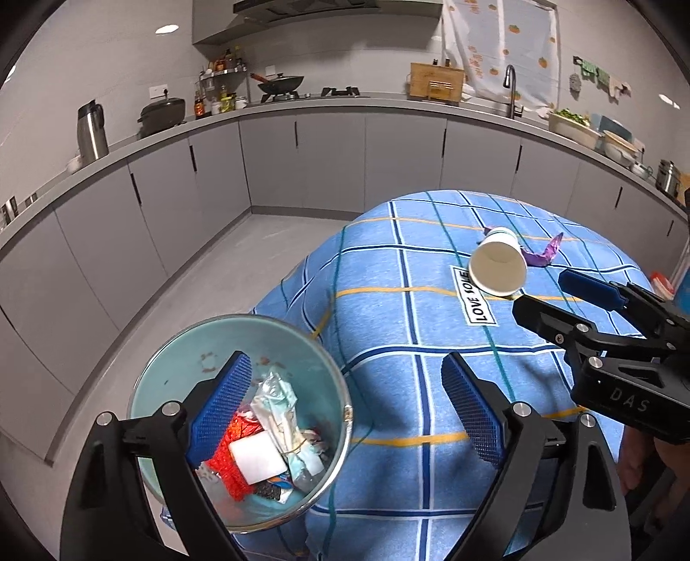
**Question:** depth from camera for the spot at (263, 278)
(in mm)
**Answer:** Roughly 1260 millimetres.

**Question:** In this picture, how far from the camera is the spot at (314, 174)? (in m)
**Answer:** Depth: 1.498 metres.

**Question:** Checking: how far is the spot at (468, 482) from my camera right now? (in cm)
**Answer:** Estimated at 13.0 centimetres.

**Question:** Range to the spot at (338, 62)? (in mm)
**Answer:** It's about 1406 millimetres away.

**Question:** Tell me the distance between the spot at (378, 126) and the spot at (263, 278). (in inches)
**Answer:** 38.8 inches or so.

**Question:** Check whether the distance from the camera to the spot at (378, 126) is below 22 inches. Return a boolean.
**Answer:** false

